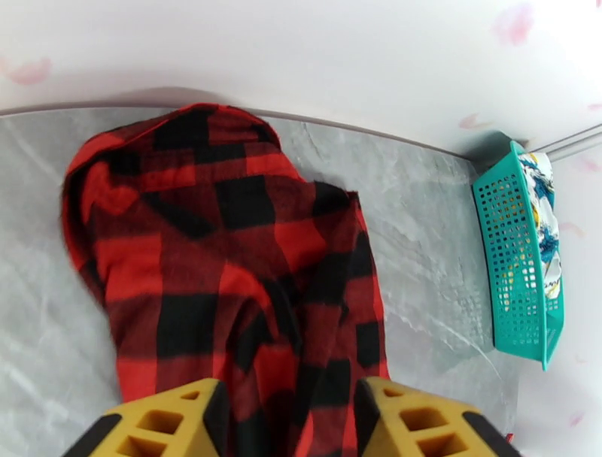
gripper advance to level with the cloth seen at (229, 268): 89 mm
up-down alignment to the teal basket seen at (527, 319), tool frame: 181 mm down
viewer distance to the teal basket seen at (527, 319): 343 mm
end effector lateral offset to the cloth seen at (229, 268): 37 mm to the left
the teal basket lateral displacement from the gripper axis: 338 mm to the right
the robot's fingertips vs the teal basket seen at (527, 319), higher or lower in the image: lower
